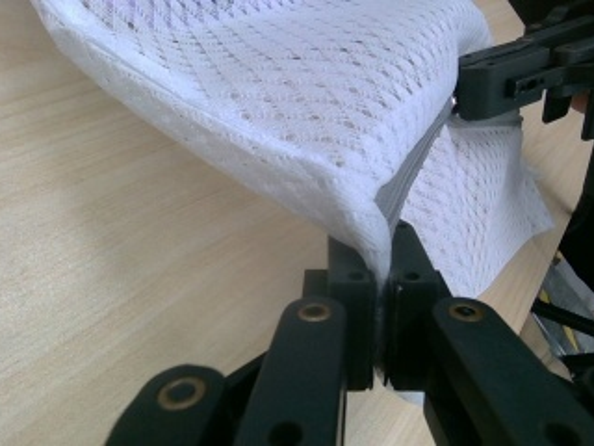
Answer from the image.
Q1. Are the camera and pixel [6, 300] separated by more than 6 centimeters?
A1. yes

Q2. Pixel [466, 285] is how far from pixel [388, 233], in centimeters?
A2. roughly 13.6 centimeters

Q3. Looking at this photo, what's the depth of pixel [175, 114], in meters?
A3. roughly 0.114 meters

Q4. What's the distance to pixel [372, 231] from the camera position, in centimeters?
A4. roughly 9.0 centimeters

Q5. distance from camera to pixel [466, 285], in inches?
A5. roughly 8.1 inches

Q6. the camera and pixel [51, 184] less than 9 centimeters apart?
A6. no

